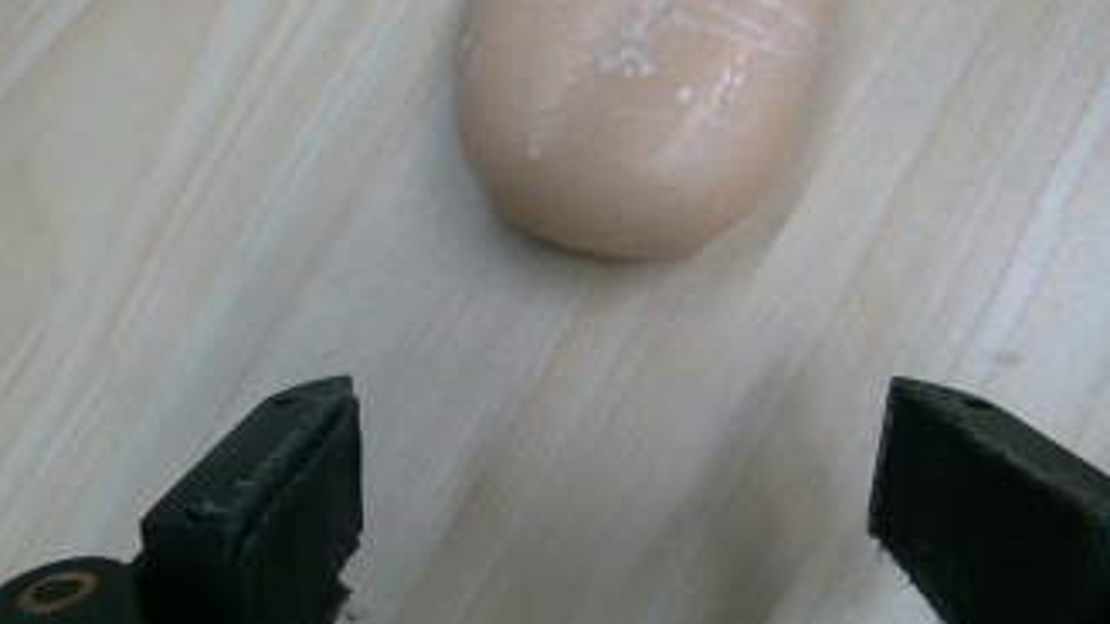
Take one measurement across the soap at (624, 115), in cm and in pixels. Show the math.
Actual span ~ 5.3 cm
Edges: (463, 115), (802, 115)
Span in the image = 802 - 463 = 339 px
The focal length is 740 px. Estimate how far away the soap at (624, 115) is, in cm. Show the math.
Depth = focal length * actual span / span in the image = 740 * 5.3 / 339 = 11.6 cm
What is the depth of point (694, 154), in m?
0.108
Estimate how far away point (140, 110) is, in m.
0.141
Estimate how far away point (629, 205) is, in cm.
11.0
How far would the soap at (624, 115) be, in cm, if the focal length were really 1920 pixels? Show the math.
Depth = focal length * actual span / span in the image = 1920 * 5.3 / 339 = 30.0 cm
